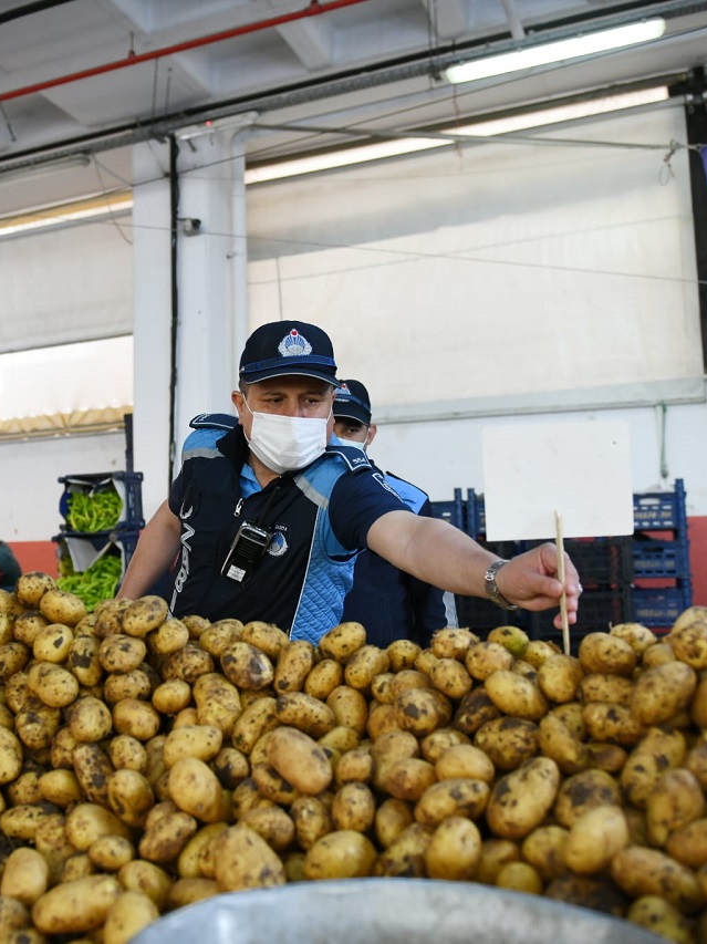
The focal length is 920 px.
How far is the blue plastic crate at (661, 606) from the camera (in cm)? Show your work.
Endpoints: (631, 605), (691, 605)
Physical size ≈ 39.1 cm
Size in the image = 691 - 631 = 60 px
Distance from the camera = focal length × physical size / size in the image = 920 × 39.1 / 60 = 599.5 cm
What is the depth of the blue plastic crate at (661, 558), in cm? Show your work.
Endpoints: (632, 558), (689, 558)
Physical size ≈ 37.4 cm
Size in the image = 689 - 632 = 57 px
Distance from the camera = focal length × physical size / size in the image = 920 × 37.4 / 57 = 603.6 cm
